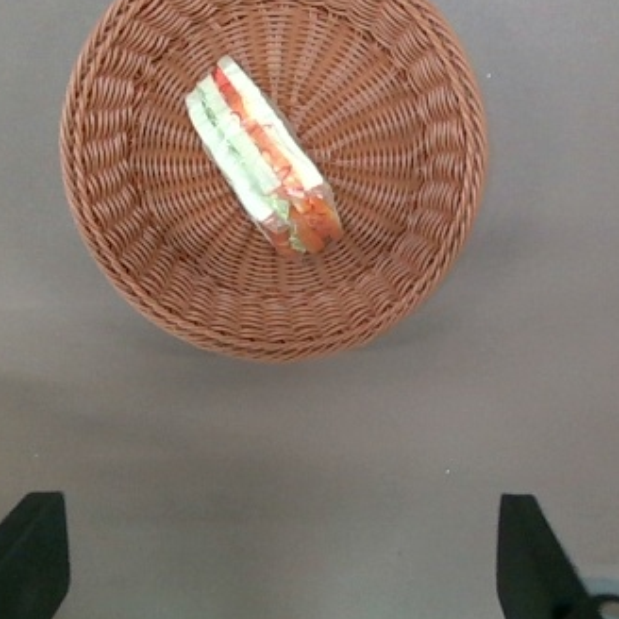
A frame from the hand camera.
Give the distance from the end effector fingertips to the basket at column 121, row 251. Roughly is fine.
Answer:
about 40 cm
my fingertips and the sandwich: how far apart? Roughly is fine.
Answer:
about 32 cm
